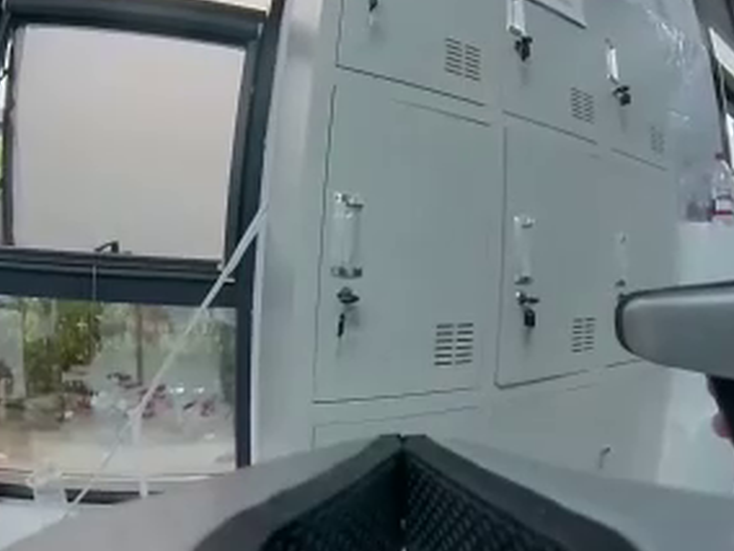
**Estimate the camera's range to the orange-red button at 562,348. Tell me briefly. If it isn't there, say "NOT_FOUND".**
NOT_FOUND

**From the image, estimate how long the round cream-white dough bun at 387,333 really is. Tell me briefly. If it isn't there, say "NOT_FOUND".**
NOT_FOUND

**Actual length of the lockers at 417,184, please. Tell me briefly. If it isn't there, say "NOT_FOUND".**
My estimate is 43.7 cm.

